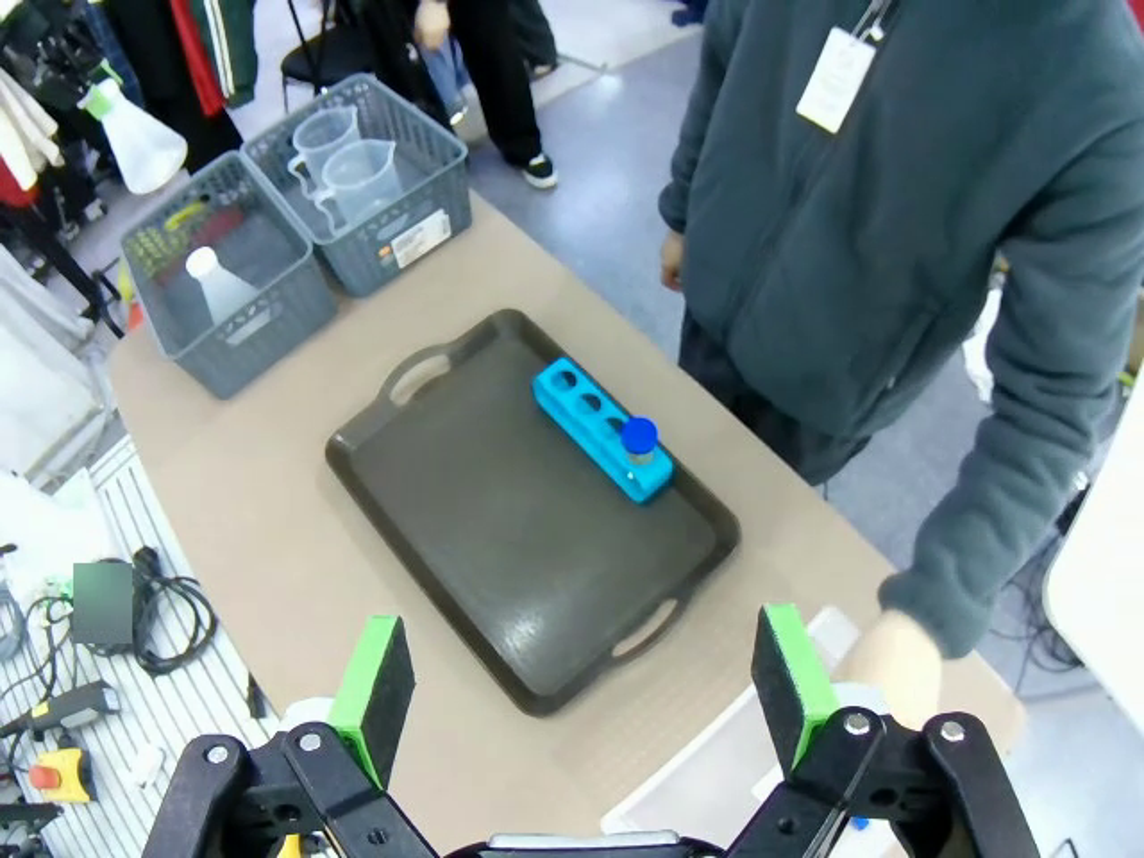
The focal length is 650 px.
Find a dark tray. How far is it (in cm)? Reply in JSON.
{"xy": [542, 563], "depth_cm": 65.8}
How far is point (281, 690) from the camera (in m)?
0.615
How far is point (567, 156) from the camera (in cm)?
219.9
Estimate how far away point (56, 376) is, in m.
1.565
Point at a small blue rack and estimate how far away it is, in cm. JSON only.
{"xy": [569, 397], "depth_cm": 67.0}
